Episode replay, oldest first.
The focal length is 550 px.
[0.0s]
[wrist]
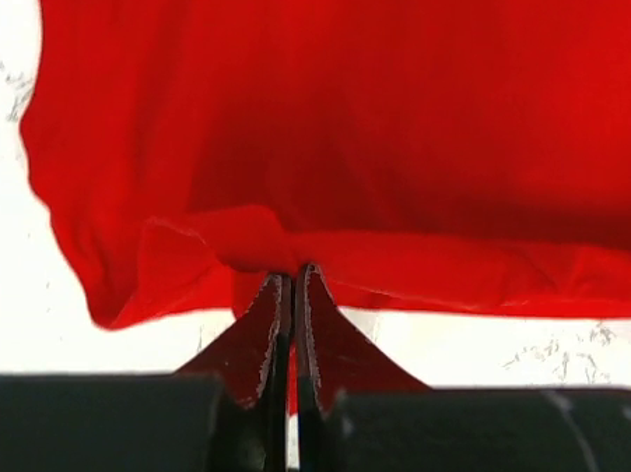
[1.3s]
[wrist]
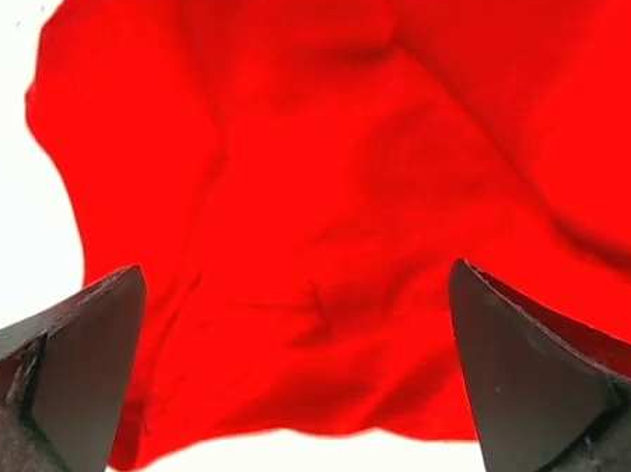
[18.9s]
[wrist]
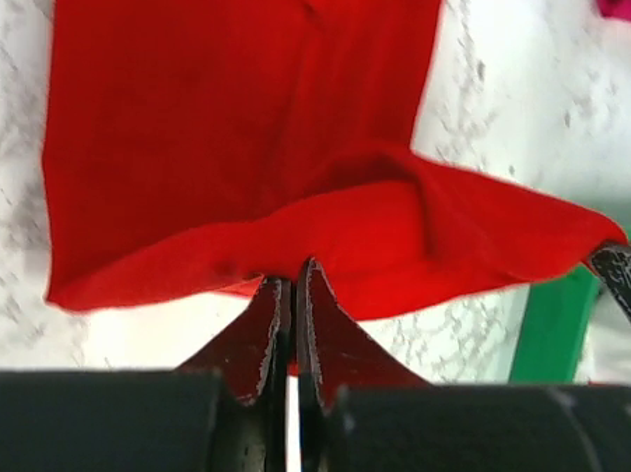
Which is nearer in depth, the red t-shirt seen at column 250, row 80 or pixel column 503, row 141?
red t-shirt seen at column 250, row 80
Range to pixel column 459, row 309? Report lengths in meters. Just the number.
0.462
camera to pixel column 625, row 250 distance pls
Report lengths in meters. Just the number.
0.246
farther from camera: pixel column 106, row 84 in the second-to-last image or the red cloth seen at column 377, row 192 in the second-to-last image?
red cloth seen at column 377, row 192 in the second-to-last image
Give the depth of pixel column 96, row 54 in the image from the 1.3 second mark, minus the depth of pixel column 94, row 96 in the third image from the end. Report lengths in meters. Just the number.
-0.070
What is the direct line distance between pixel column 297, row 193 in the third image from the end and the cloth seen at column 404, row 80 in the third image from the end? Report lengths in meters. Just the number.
0.078
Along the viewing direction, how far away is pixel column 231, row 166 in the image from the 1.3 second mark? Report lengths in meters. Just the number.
0.217
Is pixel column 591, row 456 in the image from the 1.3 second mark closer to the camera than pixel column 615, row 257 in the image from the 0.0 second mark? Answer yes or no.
Yes.
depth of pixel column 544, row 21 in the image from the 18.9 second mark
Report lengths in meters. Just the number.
0.423
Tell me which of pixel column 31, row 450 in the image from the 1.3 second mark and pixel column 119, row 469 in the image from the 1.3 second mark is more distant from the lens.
pixel column 119, row 469 in the image from the 1.3 second mark
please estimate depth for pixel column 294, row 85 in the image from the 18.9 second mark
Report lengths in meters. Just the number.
0.297
